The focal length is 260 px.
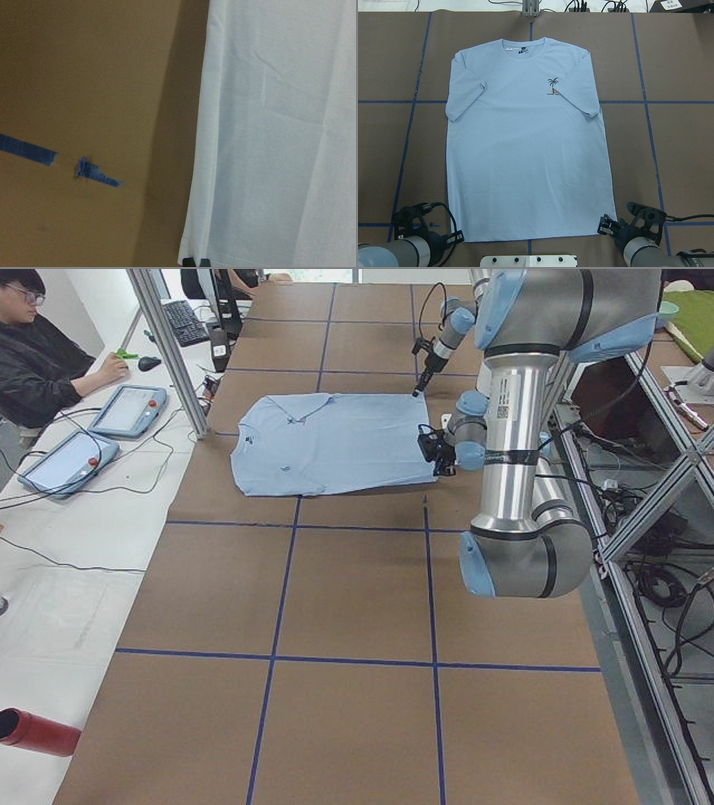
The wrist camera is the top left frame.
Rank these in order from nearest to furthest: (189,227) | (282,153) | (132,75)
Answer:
(189,227), (132,75), (282,153)

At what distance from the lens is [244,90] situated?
0.21 metres

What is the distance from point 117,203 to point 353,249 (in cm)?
20.5

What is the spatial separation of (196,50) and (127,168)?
10.6 centimetres

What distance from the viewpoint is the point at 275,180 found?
211 mm

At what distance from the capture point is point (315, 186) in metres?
0.22

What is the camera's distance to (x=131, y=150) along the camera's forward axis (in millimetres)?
188

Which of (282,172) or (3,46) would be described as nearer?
(3,46)

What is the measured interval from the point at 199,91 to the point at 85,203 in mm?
117

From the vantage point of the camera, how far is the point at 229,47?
210 mm

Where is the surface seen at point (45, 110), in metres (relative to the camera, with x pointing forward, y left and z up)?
(0.178, 0.092, 0.017)

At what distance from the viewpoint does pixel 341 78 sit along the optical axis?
23.2 cm

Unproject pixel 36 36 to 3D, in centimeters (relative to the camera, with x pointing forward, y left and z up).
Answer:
(18.1, 9.9, 6.9)

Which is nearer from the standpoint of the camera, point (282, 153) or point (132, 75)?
point (132, 75)

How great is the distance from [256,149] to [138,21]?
136 mm

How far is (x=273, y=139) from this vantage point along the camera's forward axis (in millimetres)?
213

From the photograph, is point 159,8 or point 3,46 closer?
point 3,46

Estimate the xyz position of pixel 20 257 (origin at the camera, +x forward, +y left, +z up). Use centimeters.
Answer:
(16.8, 10.3, -8.0)

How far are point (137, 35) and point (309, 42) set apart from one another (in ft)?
0.49

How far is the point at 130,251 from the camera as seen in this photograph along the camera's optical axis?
183 mm

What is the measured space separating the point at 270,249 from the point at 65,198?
0.529ft

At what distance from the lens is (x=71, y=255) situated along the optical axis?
0.17 m

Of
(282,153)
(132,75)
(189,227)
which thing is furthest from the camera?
(282,153)
